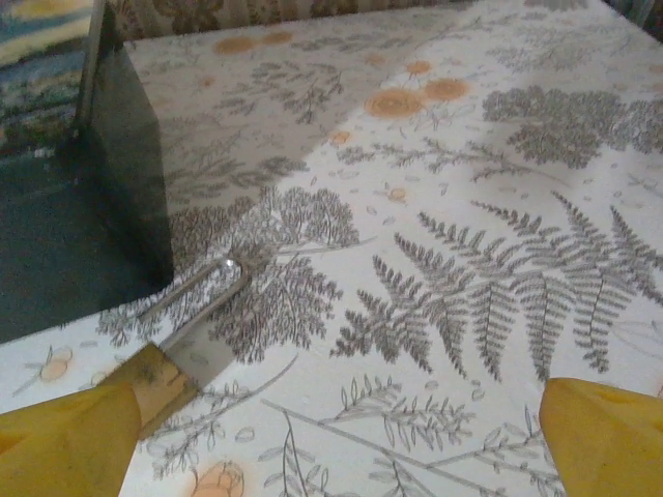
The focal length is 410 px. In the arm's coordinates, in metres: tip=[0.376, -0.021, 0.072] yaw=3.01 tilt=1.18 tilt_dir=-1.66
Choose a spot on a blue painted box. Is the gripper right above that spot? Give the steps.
Blue painted box: at (73, 217)
Spot straight below the gripper: (354, 470)
Offset right in the picture: about -0.097 m
Offset up in the picture: about 0.071 m
Picture right, in the arm's axes = (cos(yaw), sin(yaw)) = (cos(3.01), sin(3.01)) = (-0.991, 0.131)
Picture up, in the arm's axes = (-sin(yaw), cos(yaw)) = (-0.131, -0.991)
Move = offset right * picture right + offset up * picture up = -0.097 * (-0.991, 0.131) + 0.071 * (-0.131, -0.991) = (0.087, -0.083) m
Goal = tip + move = (0.376, -0.021) + (0.087, -0.083) = (0.463, -0.104) m
Length of the move = sqrt(0.087^2 + (-0.083)^2) = 0.120 m
Lined up (within 0.02 m)? 0.120 >= 0.02, so no
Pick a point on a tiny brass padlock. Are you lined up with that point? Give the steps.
Tiny brass padlock: at (155, 385)
Spot straight below the gripper: (354, 470)
Offset right in the picture: about -0.072 m
Offset up in the picture: about 0.027 m
Picture right, in the arm's axes = (cos(yaw), sin(yaw)) = (cos(3.01), sin(3.01)) = (-0.991, 0.131)
Picture up, in the arm's axes = (-sin(yaw), cos(yaw)) = (-0.131, -0.991)
Move = offset right * picture right + offset up * picture up = -0.072 * (-0.991, 0.131) + 0.027 * (-0.131, -0.991) = (0.068, -0.036) m
Goal = tip + move = (0.376, -0.021) + (0.068, -0.036) = (0.444, -0.057) m
Length of the move = sqrt(0.068^2 + (-0.036)^2) = 0.077 m
Lined up (within 0.02 m)? 0.077 >= 0.02, so no
